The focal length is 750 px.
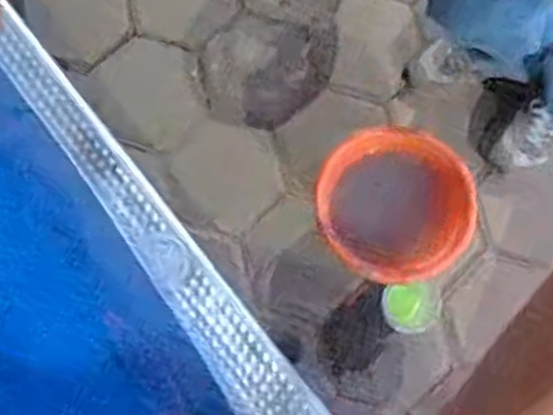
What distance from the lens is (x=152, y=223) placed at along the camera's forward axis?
105.4cm

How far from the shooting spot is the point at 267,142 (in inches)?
51.67

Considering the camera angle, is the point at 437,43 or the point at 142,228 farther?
the point at 437,43

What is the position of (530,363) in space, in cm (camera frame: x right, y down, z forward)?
(13.4, 8.2, 39.5)

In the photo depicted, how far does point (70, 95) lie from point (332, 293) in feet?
1.777

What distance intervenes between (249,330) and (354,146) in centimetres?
33.3

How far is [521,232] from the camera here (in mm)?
1304

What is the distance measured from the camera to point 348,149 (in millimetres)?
1173

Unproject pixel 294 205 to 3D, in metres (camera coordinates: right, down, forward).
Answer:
(0.032, -0.005, 1.304)

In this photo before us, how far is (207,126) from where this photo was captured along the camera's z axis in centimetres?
129.9

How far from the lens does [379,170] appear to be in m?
1.164

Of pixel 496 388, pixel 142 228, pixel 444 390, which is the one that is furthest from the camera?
pixel 444 390

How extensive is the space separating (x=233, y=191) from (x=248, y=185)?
1.09 inches

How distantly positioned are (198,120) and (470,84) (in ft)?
1.560

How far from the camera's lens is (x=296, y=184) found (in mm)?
1308

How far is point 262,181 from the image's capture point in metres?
1.301

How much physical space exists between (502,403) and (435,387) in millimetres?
854

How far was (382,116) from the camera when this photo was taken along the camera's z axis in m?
1.311

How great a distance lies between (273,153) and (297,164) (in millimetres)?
47

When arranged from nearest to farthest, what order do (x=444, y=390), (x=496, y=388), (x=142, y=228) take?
(x=496, y=388) → (x=142, y=228) → (x=444, y=390)

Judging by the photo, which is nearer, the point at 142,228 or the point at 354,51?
the point at 142,228

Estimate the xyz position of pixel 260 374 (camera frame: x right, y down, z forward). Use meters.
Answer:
(-0.022, 0.229, 1.041)

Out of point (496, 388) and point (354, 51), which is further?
point (354, 51)
